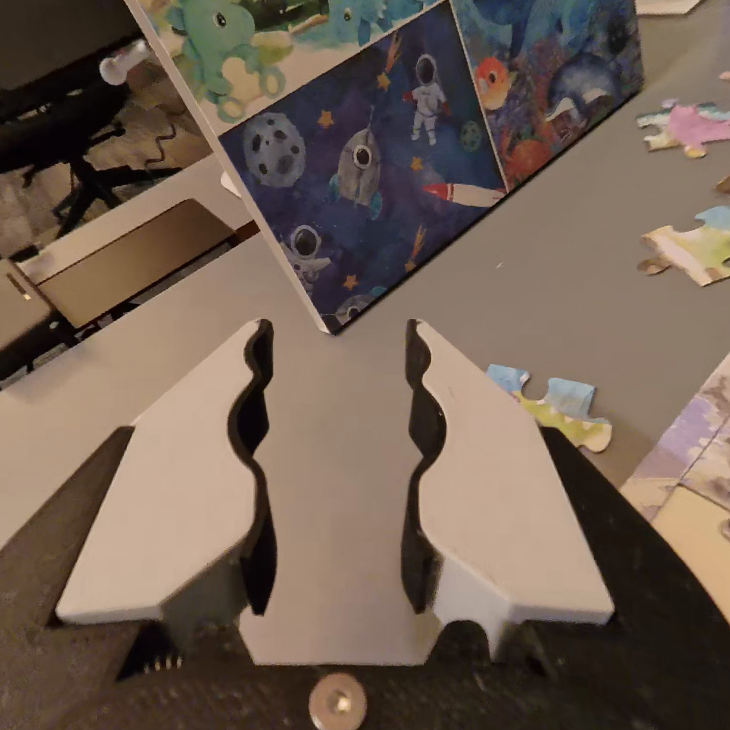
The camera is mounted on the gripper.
| measured depth of pixel (570, 27) (m) | 0.307 |
| distance camera to pixel (350, 186) (m) | 0.249 |
| lens-to-pixel (729, 632) distance (m) | 0.062 |
| real distance pixel (350, 186) to pixel (475, 215) (m) | 0.090 |
| less depth (pixel (475, 215) vs pixel (555, 632)) | pixel (555, 632) |
| depth to pixel (353, 430) (m) | 0.221 |
| measured depth of pixel (49, 421) (m) | 0.274 |
